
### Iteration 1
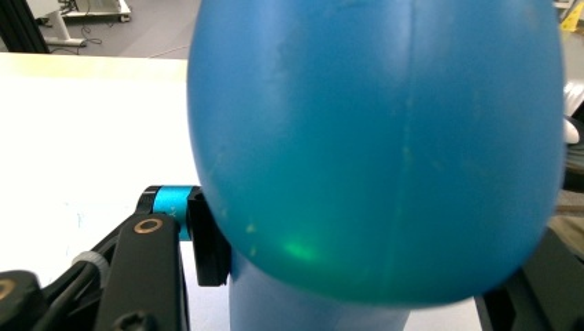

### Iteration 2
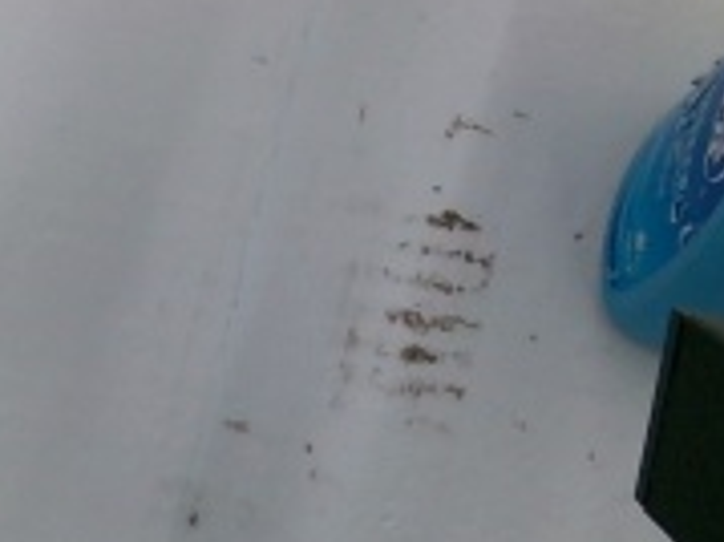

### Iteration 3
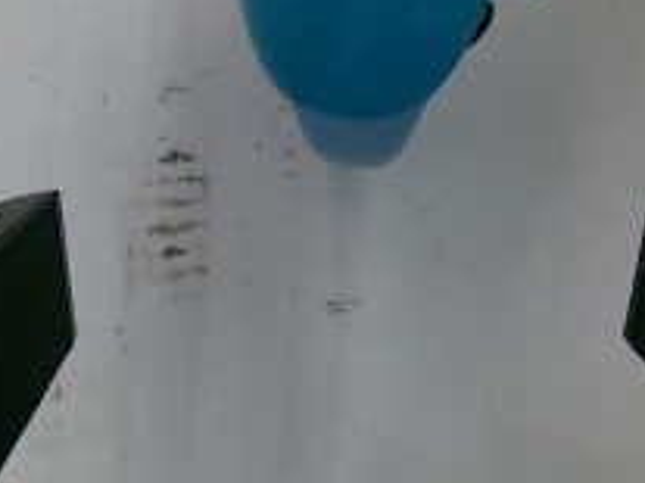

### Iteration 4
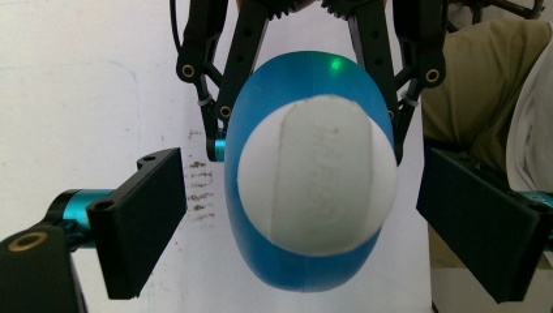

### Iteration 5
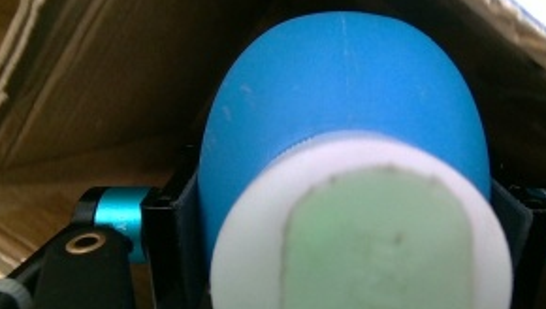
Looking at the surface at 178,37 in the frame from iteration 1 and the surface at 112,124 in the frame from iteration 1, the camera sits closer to the surface at 112,124 in the frame from iteration 1.
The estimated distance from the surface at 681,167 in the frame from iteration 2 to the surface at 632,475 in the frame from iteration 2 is 9.2 cm.
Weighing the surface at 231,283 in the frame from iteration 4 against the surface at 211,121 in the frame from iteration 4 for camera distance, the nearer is the surface at 211,121 in the frame from iteration 4.
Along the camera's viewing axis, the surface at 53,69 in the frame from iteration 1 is 40.3 cm out.
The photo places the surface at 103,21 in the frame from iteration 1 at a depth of 253.6 cm.
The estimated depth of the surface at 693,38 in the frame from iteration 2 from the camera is 31.9 cm.
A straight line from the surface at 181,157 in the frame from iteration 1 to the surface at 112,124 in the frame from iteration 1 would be 9.1 cm long.
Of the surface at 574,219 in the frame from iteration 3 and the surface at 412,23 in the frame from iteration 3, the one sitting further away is the surface at 574,219 in the frame from iteration 3.
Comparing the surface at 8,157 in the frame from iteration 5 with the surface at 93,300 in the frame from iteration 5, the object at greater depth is the surface at 8,157 in the frame from iteration 5.
